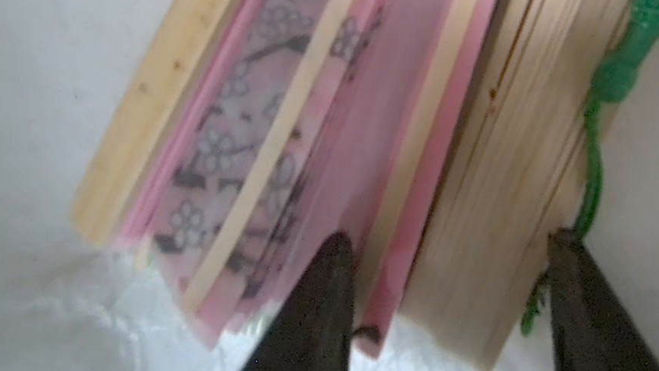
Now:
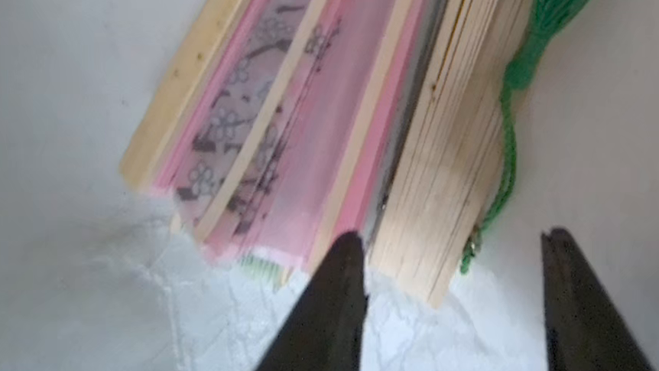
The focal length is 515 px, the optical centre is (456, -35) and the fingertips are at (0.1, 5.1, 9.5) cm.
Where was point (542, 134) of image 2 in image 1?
[640, 157]
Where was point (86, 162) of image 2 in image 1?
[28, 175]
